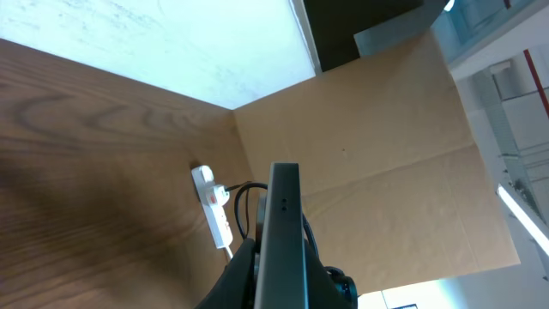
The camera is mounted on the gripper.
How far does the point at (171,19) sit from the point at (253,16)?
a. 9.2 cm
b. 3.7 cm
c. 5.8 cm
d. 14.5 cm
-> d
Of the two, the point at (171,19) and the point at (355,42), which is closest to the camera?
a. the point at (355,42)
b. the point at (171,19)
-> b
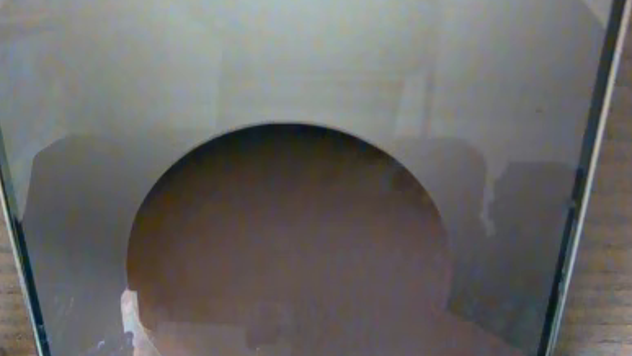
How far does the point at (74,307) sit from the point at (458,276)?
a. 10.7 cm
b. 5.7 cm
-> b
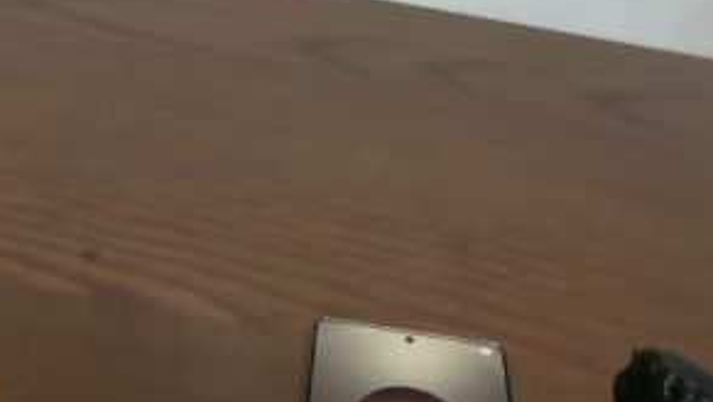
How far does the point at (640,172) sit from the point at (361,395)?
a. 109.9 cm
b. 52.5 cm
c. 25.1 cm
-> c
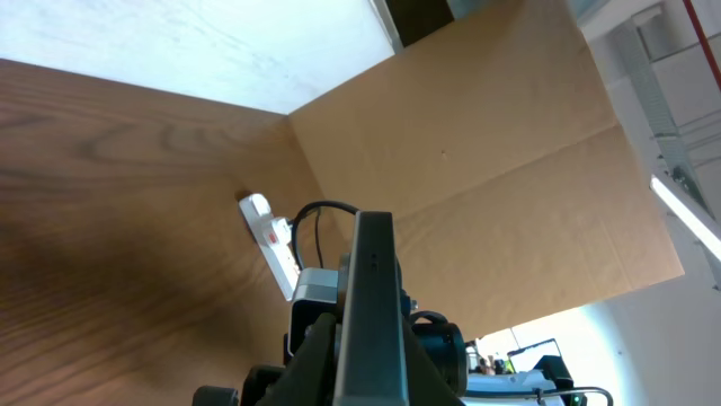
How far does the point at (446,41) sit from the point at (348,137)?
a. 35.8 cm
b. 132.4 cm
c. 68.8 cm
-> a
